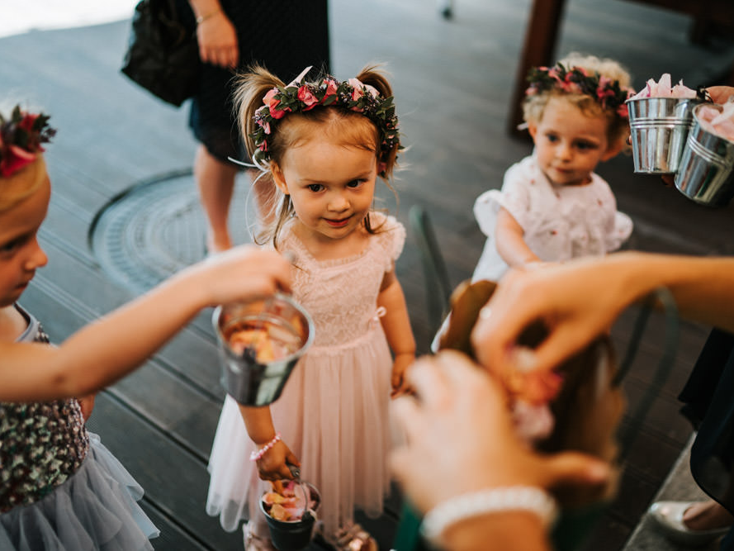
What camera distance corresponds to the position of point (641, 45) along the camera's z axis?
4643 millimetres

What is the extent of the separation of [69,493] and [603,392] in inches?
34.2

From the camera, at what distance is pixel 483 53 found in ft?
14.4

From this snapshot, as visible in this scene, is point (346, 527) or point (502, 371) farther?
point (346, 527)

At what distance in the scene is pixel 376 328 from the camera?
55.3 inches

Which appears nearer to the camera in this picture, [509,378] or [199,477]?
[509,378]

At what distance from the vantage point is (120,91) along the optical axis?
11.3 ft

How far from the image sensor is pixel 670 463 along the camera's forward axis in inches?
69.5

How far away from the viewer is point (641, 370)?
205cm

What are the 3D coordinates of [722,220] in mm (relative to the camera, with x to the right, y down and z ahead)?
(1599, -249, 2889)

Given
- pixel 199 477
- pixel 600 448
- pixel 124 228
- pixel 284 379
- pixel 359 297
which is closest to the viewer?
pixel 600 448

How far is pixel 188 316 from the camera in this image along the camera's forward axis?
711mm

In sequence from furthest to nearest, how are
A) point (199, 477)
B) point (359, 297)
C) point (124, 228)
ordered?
point (124, 228)
point (199, 477)
point (359, 297)

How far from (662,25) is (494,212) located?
14.2ft

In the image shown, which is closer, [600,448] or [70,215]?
[600,448]

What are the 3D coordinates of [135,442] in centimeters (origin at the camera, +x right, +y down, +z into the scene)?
(-60, 43, 171)

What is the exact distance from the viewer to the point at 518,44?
455cm

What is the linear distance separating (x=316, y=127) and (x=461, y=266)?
54.3 inches

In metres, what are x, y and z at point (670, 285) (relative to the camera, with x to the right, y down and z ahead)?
(0.32, 0.01, 0.69)

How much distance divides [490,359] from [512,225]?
3.54 feet

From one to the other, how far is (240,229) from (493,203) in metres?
1.14

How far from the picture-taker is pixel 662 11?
17.7 ft

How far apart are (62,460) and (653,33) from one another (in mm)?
5153
